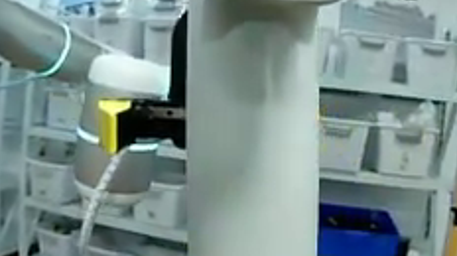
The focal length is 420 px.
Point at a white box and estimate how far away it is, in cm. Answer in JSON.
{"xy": [343, 138], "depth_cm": 179.4}
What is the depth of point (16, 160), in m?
2.60
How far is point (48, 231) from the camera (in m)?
2.21
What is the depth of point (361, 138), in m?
1.78
